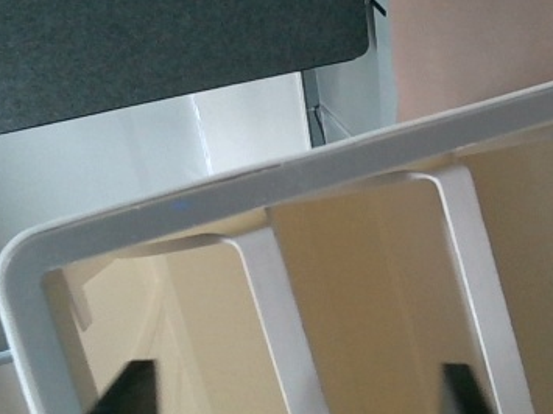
The range from the camera to the cabinet at pixel 301,173 is 17.9 cm.
In camera coordinates, the surface at 285,223 has a depth of 20.6 cm.
The range from the camera to the surface at 536,349 is 23.2 cm.
Going straight from the surface at 536,349 to the cabinet at pixel 301,173 covers 12.7 cm.
Going straight from the surface at 285,223 to the surface at 393,173 covers 4.0 cm.
The distance of the surface at 530,308 from the surface at 489,347 is about 4.1 cm.
